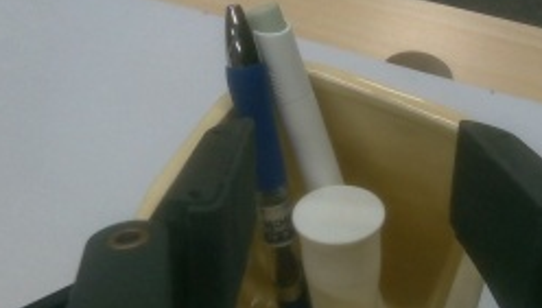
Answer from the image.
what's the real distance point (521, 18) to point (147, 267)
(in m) Approximately 1.464 meters.
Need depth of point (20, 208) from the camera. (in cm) Approximately 25.8 centimeters.
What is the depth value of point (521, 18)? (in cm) Approximately 127.0 centimeters.
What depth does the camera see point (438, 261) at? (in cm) Approximately 17.9 centimeters.
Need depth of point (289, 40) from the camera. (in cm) Approximately 13.2 centimeters.
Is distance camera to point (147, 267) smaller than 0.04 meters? No.
